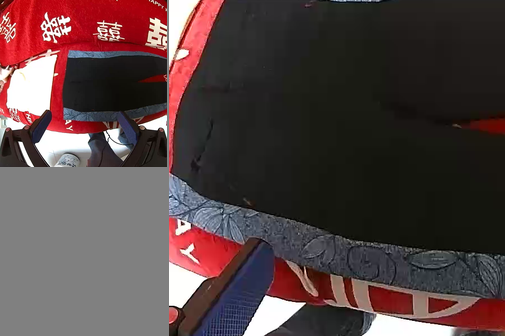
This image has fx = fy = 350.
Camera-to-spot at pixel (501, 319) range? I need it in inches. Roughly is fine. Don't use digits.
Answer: twelve inches
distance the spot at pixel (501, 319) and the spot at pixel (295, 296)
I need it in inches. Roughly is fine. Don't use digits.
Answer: ten inches
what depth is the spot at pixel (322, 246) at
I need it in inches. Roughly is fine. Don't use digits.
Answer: fourteen inches
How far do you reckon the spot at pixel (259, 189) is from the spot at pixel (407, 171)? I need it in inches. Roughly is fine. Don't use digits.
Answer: seven inches
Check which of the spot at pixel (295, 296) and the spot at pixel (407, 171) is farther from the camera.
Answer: the spot at pixel (295, 296)
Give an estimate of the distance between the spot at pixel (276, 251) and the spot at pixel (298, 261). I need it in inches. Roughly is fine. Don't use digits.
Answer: one inch
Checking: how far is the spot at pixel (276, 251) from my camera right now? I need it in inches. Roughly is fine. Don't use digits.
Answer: fifteen inches
